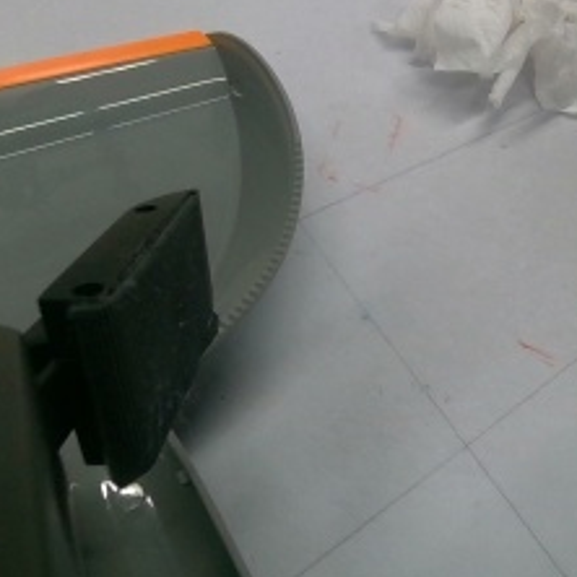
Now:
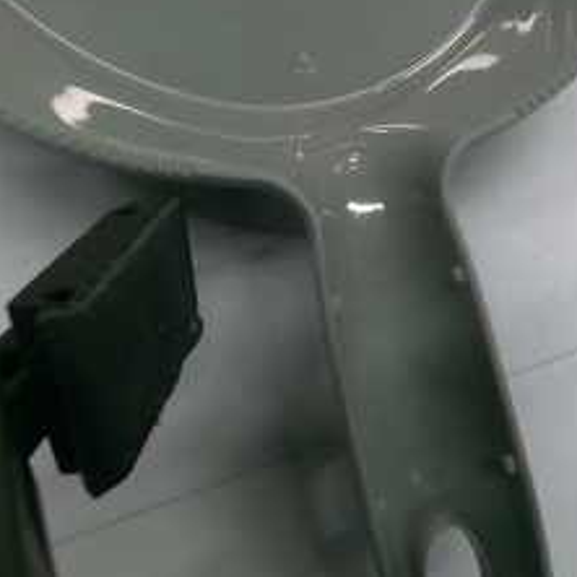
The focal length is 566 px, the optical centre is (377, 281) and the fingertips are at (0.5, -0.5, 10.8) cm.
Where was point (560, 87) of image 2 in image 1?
[260, 288]
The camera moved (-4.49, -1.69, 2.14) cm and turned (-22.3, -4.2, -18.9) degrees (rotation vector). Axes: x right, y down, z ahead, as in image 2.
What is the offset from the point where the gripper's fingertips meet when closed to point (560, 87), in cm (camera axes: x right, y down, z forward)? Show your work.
Same point in image 1: (260, 288)
Lens distortion: small
Without the rotation = (260, 288) rotated by (22.3, 4.2, 18.9) degrees = (337, 27)
Shift in x = 337 - 560 = -223 px
Pixels from centre = 337 - 377 = -40 px
Depth = (focal length * move right - pixels from centre * move ahead) / shift = (566 * (-4.49) - (-40) * 2.14) / (-223) = (-2541.34 - (-85.6)) / (-223) = -2455.74 / (-223) = 11.0 cm
Right of the camera = (x - centre x) * depth / focal length = (560 - 377) * 11.0 / 566 = 3.6 cm
Down from the camera = (y - centre y) * depth / focal length = (87 - 281) * 11.0 / 566 = -3.8 cm
From the fingertips = (right, down, depth) - fingertips = (3.6, -3.8, 11.0) - (0.5, -0.5, 10.8) = (3.1, -3.3, 0.2) cm
Between the fingers? no
